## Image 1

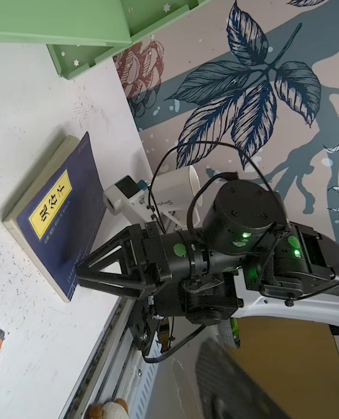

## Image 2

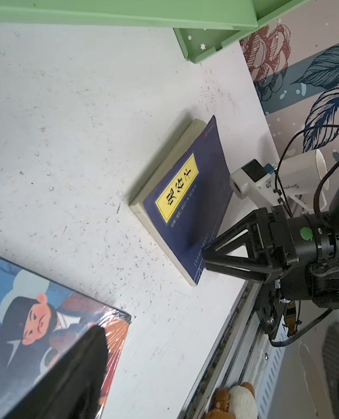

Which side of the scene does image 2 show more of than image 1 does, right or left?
left
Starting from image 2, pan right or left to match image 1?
right
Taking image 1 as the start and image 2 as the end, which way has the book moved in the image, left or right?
right
